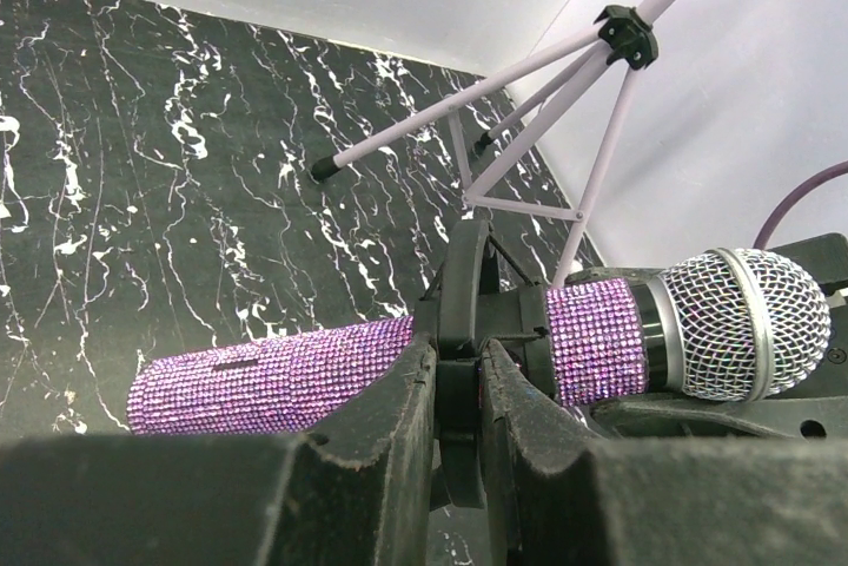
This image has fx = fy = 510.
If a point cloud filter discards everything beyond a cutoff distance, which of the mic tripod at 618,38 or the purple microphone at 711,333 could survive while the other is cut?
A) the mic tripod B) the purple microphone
B
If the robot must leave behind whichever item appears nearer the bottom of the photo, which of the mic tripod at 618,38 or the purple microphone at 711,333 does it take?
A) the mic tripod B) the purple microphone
A
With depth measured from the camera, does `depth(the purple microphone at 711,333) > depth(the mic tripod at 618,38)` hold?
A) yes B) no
B
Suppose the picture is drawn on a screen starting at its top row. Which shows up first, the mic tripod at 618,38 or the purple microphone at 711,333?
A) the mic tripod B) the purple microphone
A
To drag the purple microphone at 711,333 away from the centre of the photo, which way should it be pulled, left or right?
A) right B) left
A
